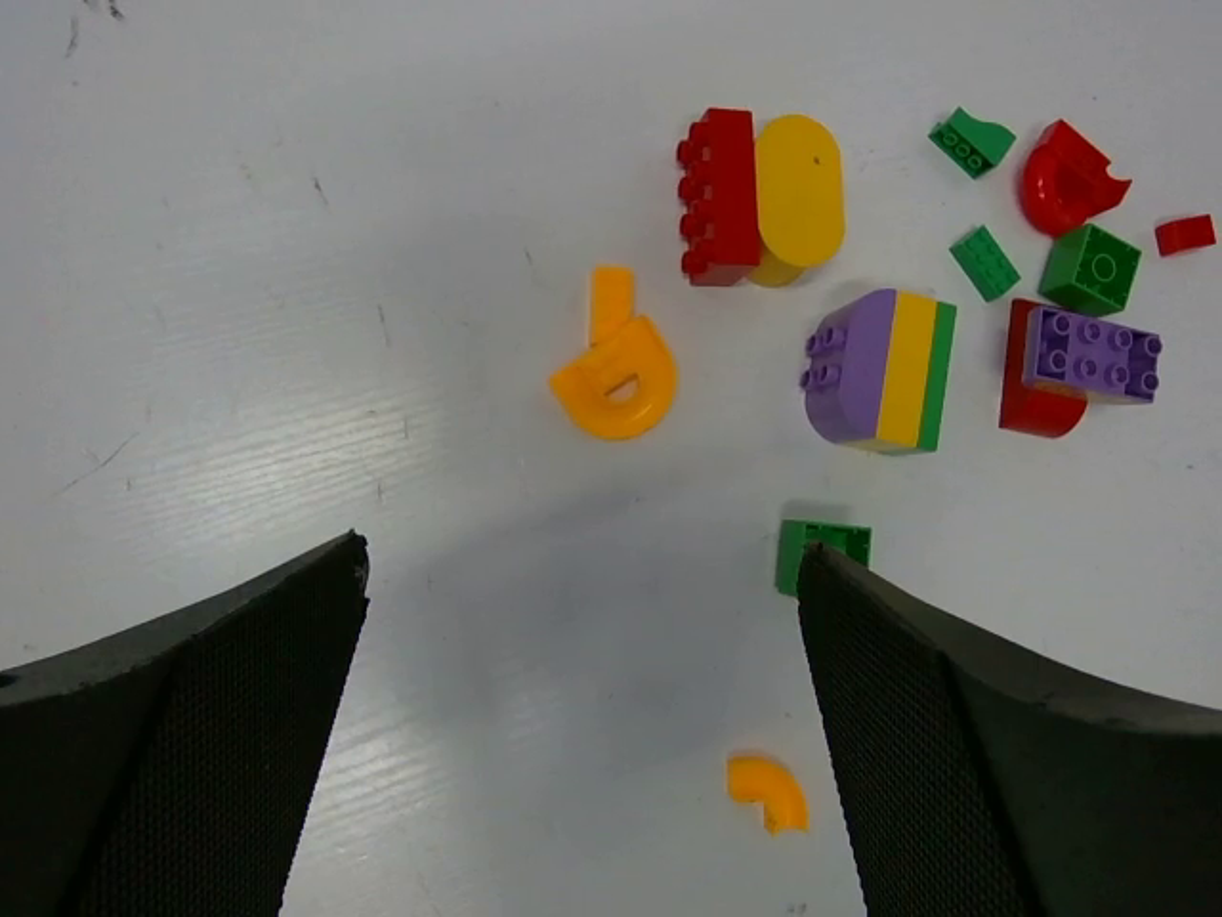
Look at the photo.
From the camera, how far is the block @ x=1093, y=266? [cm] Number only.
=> 34.3
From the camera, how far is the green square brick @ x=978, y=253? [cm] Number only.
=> 34.7
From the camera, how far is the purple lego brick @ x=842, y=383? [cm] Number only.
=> 30.4
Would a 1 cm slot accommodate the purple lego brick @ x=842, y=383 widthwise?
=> No
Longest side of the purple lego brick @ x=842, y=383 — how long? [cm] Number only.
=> 6.0
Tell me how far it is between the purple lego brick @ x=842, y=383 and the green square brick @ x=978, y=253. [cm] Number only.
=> 11.0
